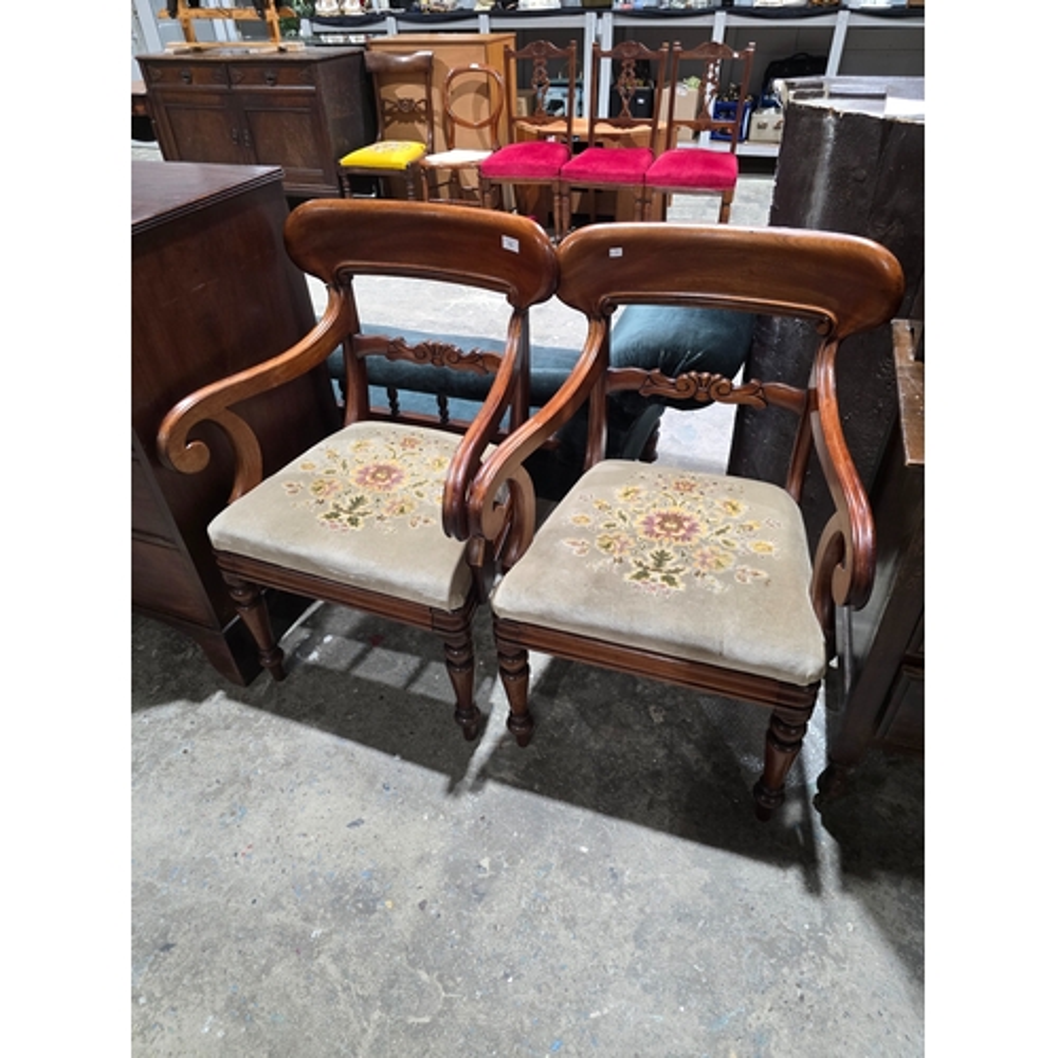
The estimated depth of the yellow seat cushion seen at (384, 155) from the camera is 4.29 meters.
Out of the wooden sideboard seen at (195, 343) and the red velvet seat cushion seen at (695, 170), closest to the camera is the wooden sideboard.
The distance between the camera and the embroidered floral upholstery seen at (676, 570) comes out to 1.43 meters.
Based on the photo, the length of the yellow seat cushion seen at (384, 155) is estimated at 0.44 meters.
